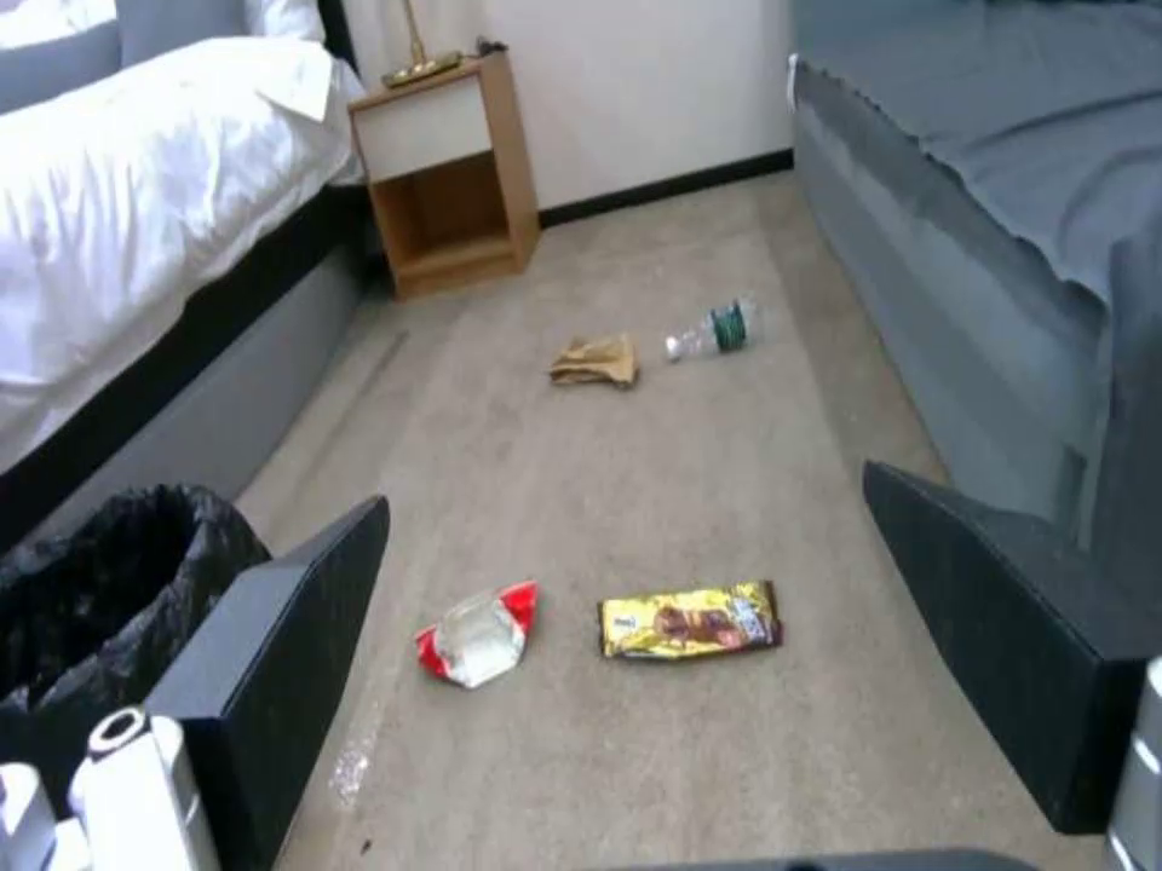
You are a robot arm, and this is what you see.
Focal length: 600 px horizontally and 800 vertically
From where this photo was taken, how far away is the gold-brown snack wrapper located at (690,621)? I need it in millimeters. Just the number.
683
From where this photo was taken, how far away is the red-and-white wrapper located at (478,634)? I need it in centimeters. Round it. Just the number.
71
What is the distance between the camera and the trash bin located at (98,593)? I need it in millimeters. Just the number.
617
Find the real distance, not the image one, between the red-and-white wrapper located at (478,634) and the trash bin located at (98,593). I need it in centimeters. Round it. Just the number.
40
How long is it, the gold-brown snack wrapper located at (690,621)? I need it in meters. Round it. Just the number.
0.20
